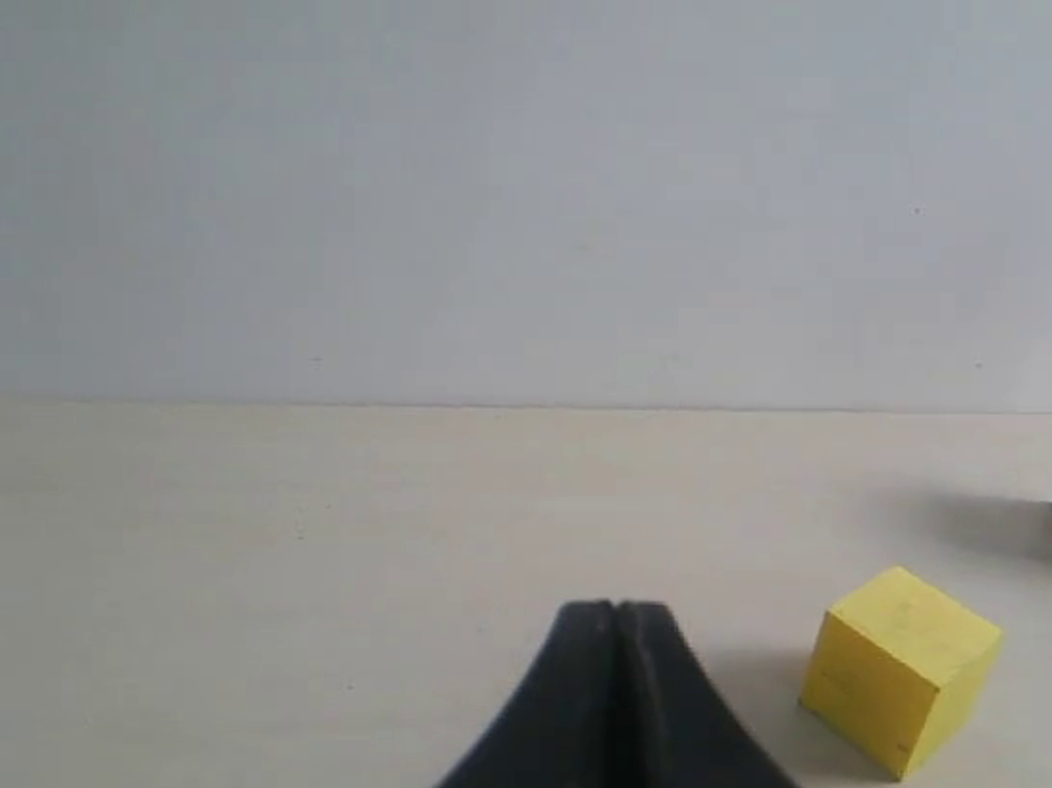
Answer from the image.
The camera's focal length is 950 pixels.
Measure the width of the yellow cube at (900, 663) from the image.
Best guess: 8.5 centimetres.
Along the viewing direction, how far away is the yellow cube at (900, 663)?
The yellow cube at (900, 663) sits about 41.5 centimetres away.
